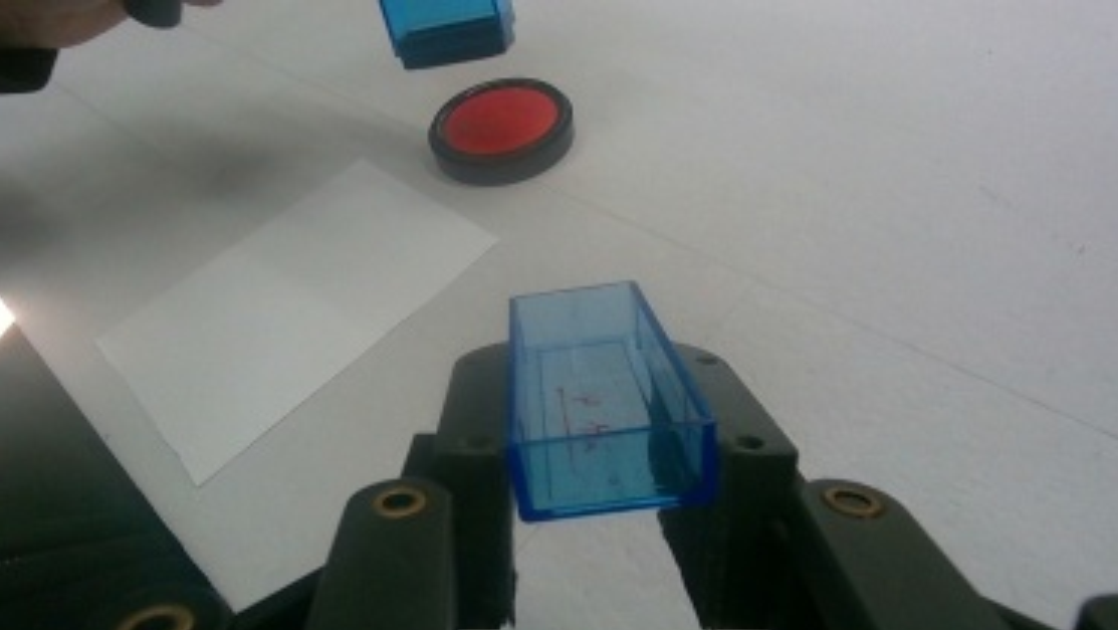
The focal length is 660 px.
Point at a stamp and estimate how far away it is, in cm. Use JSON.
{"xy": [447, 31], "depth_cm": 26.5}
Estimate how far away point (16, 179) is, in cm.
37.2
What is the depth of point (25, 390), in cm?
26.8
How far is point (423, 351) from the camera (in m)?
0.247
